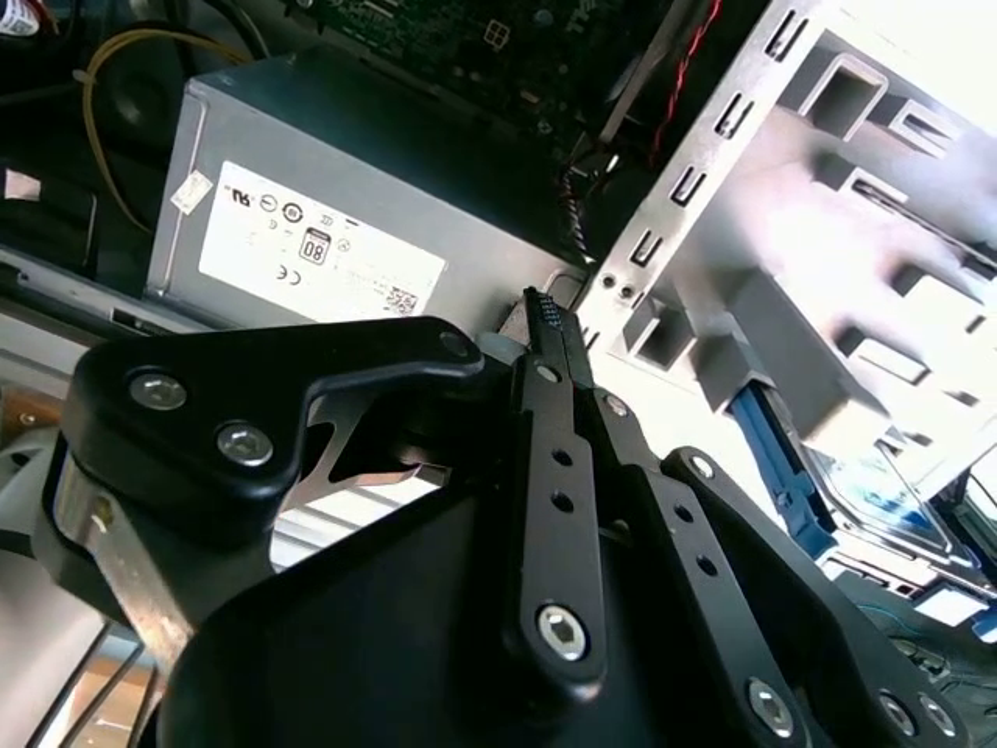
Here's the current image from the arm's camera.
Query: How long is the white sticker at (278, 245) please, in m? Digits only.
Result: 0.077
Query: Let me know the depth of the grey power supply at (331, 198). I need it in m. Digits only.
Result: 0.200
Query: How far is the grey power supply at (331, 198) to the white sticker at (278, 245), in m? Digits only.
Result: 0.026
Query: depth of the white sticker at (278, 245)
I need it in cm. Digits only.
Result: 21.0
